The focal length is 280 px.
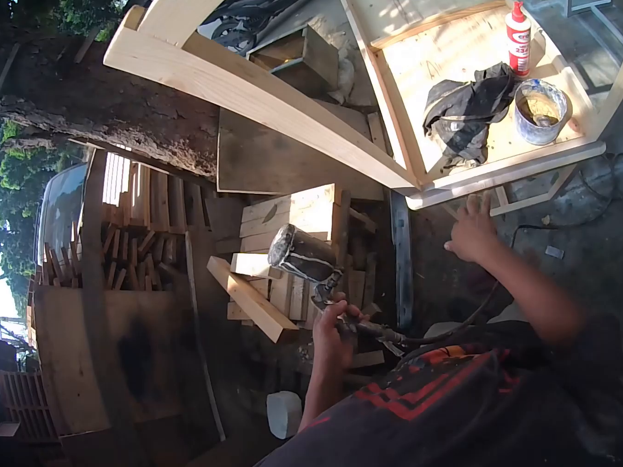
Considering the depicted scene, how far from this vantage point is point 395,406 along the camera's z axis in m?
0.239

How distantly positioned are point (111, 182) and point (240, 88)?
211.8cm

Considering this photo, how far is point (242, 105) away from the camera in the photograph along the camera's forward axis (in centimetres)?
25.7

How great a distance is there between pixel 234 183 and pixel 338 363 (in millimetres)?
846

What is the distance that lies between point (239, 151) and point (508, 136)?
1.015 metres

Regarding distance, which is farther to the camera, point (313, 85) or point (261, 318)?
point (313, 85)

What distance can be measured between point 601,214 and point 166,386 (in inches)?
88.60

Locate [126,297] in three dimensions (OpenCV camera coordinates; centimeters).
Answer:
(-83.7, 27.9, 105.3)

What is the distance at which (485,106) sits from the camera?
54.0 cm

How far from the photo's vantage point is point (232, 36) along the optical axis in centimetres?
223.4

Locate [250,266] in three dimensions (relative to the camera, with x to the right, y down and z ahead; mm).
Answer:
(-222, 118, 1015)

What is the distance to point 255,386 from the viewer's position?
3.906 feet

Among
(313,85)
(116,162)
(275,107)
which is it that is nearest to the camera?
(275,107)

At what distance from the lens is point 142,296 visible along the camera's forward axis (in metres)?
1.135

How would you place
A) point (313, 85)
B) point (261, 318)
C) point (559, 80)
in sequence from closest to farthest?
1. point (559, 80)
2. point (261, 318)
3. point (313, 85)

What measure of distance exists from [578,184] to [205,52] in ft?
5.085

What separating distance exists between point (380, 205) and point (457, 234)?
3.472ft

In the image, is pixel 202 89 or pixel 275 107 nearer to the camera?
pixel 202 89

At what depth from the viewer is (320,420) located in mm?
273

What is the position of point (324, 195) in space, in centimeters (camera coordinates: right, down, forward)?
(5.0, -15.1, 113.1)

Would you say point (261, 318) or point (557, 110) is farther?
point (261, 318)

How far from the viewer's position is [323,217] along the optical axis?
108.8 centimetres

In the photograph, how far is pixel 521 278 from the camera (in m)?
0.354
